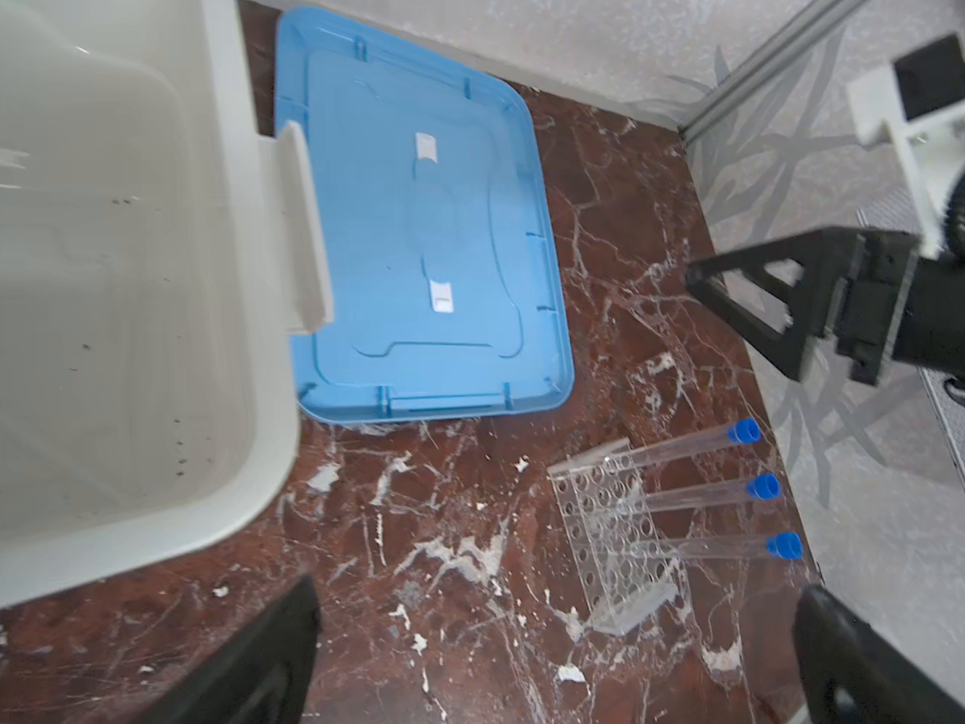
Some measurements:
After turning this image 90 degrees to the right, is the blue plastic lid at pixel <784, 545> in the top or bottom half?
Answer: bottom
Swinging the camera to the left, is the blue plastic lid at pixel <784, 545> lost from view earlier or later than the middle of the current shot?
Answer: earlier
